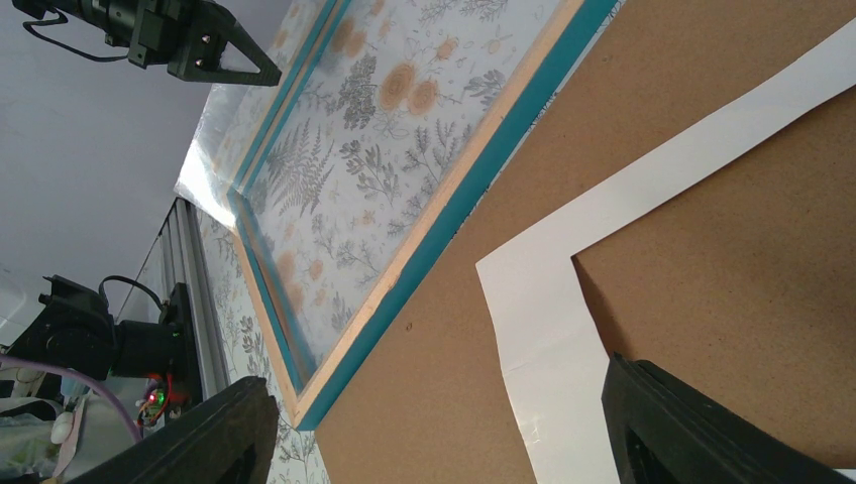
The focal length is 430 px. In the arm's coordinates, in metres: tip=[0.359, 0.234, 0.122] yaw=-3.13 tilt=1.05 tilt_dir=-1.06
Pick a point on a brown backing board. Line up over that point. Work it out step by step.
Brown backing board: pixel (721, 282)
Going straight down, the gripper lands at: (614, 416)
Gap right in the image ≈ 0.046 m
Gap up in the image ≈ 0.044 m
Image right, in the arm's axes = (cos(yaw), sin(yaw)) = (cos(-3.13), sin(-3.13)) = (-1.000, -0.012)
Image up, in the arm's axes = (-sin(yaw), cos(yaw)) = (0.012, -1.000)
Move = gap right × image right + gap up × image up = 0.046 × (-1.000, -0.012) + 0.044 × (0.012, -1.000) = (-0.045, -0.045) m
Goal = tip + move = (0.359, 0.234) + (-0.045, -0.045) = (0.314, 0.189) m
Distance to move = √((-0.045)² + (-0.045)²) = 0.064 m
Lined up already (within 0.02 m)? 0.064 ≥ 0.02, so no
